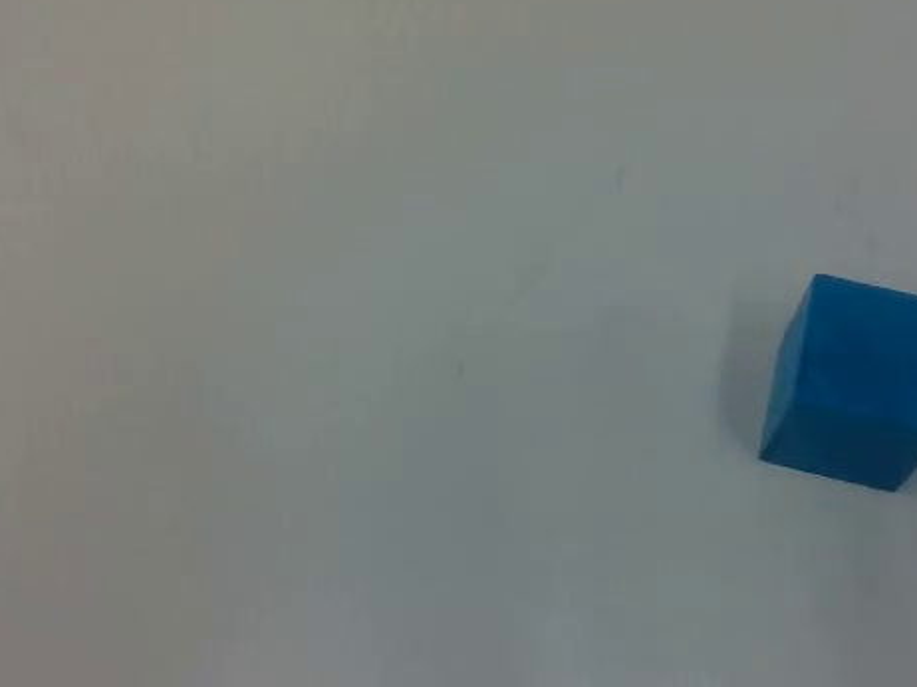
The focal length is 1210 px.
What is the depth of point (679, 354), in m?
0.444
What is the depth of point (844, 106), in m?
0.494
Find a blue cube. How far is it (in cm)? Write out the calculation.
Position in the image: (862, 380)
Edges: (842, 478), (884, 288)
Apparent size = sqrt((884 - 842)**2 + (478 - 288)**2) = 195 px
True size ~ 6.6 cm
Depth = focal length * true size / apparent size = 1210 * 6.6 / 195 = 41.0 cm
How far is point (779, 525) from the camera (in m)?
0.419
